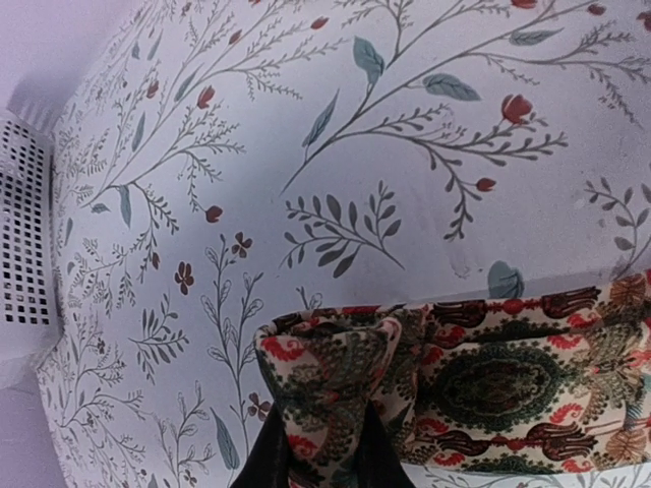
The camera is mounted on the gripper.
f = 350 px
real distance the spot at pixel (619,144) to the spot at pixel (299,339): 12 cm
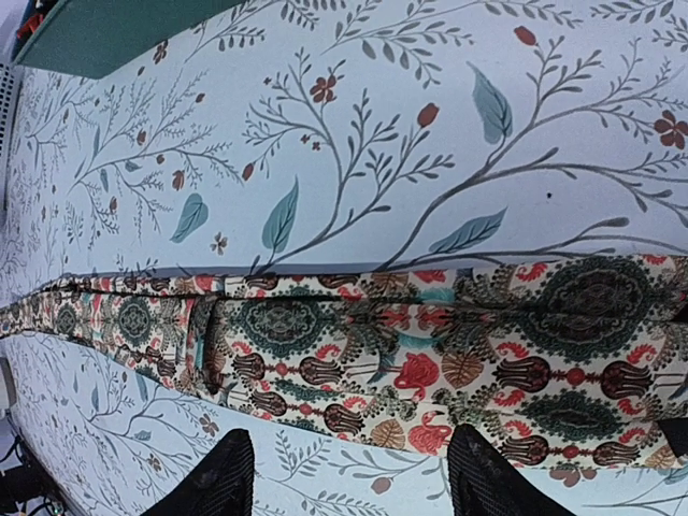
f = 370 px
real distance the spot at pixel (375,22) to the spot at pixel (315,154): 6 cm
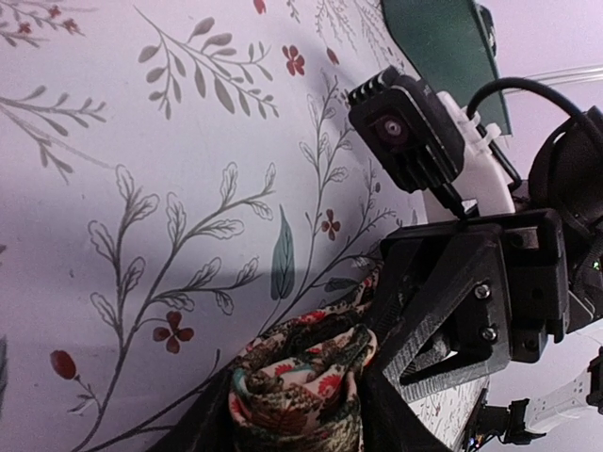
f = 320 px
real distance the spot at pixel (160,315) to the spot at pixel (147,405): 3 cm
